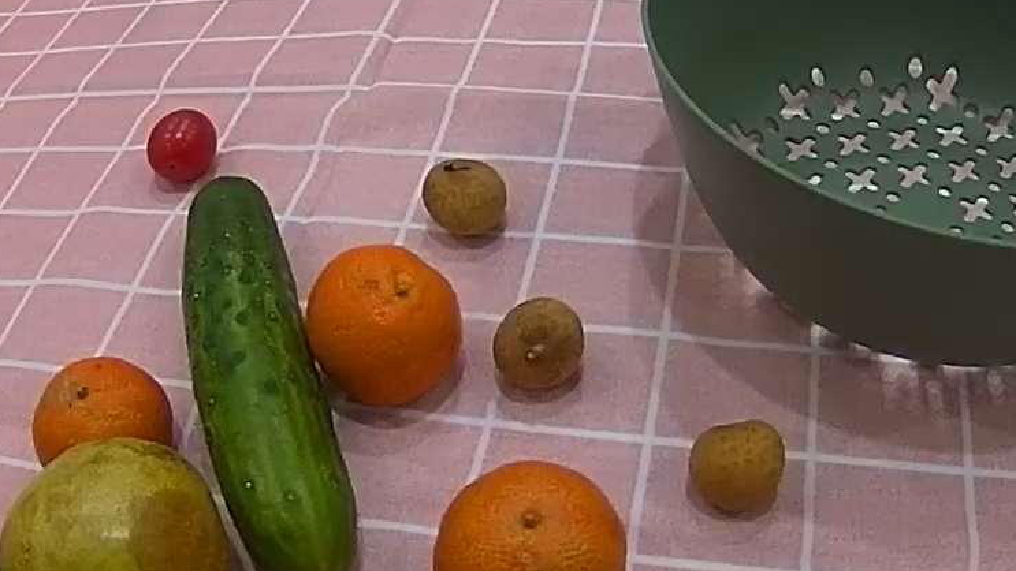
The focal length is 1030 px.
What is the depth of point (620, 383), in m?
0.31
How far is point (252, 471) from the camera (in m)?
0.26
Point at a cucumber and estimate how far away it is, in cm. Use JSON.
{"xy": [259, 390], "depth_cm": 27.5}
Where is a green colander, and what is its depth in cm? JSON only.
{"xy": [951, 118], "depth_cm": 37.2}
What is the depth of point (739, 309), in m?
0.32
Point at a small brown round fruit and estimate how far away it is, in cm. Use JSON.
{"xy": [540, 340], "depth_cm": 29.5}
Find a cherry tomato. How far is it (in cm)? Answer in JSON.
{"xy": [183, 142], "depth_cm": 37.4}
